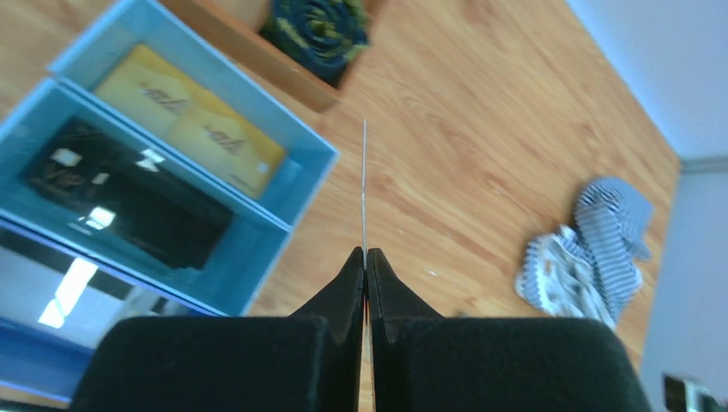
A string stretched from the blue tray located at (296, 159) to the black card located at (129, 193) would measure 5.3 inches.
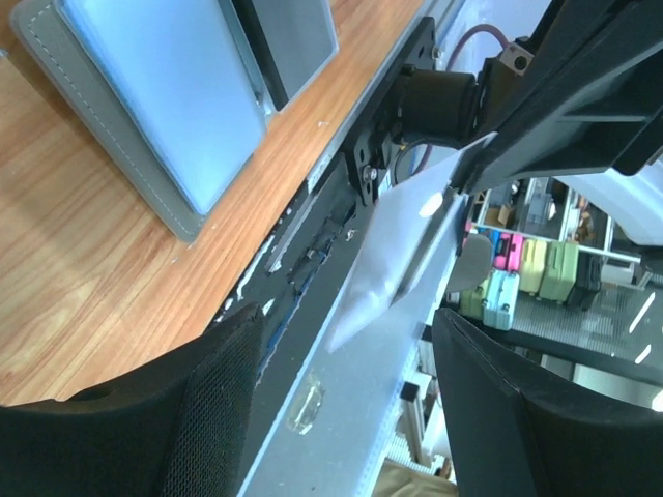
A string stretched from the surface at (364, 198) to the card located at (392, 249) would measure 8.8 inches.
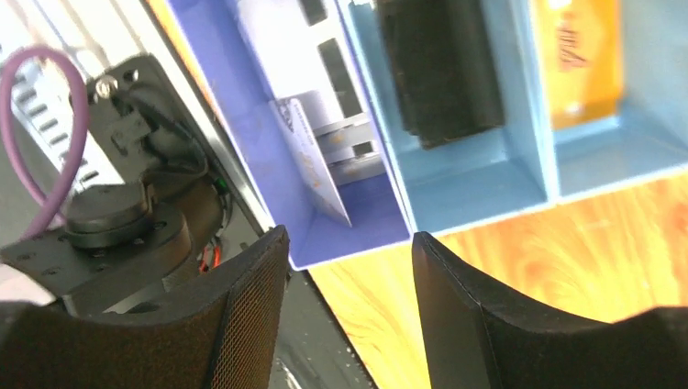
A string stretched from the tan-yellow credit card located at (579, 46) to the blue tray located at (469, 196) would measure 4.3 inches.
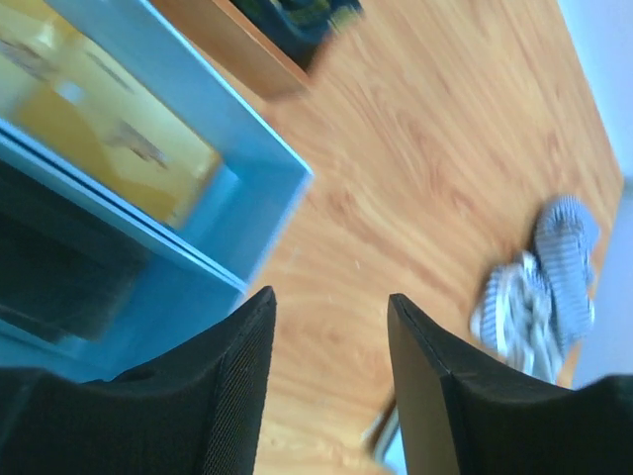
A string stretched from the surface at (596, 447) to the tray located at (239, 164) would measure 9.9 inches.
